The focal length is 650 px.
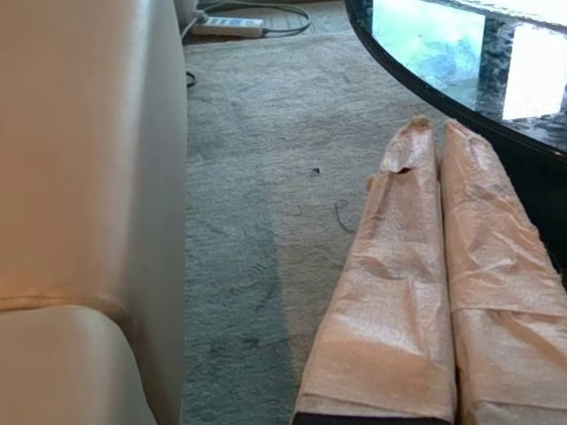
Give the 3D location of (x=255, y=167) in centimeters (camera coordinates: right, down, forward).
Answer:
(-5.0, -8.9, 129.9)

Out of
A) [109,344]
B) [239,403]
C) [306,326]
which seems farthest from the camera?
[306,326]

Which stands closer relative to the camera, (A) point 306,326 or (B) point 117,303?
(B) point 117,303

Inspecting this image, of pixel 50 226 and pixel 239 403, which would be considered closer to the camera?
pixel 50 226

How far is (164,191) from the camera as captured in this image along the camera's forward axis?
764 mm

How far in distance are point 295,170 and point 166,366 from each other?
2.343ft

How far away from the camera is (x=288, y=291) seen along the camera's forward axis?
1041 millimetres

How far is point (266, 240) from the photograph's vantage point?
3.724 ft

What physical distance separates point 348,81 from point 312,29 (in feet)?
1.015

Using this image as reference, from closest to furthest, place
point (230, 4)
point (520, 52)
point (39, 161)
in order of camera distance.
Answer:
point (39, 161), point (520, 52), point (230, 4)

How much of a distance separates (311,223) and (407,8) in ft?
1.621

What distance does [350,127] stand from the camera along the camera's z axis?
4.498 ft

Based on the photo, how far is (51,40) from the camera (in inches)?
29.07

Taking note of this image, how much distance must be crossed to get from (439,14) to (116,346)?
20.12 inches

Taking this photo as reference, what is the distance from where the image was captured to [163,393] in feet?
1.958

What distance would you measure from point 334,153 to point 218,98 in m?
0.352

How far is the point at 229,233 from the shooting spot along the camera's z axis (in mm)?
1159

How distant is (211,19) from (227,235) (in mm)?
860

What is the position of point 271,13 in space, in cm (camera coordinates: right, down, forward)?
(-2.9, -57.2, 184.8)

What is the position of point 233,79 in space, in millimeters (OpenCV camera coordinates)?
(-114, -319, 1569)

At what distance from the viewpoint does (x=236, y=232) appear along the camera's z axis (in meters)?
1.157

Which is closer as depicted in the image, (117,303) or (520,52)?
(117,303)

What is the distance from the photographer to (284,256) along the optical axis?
3.610ft
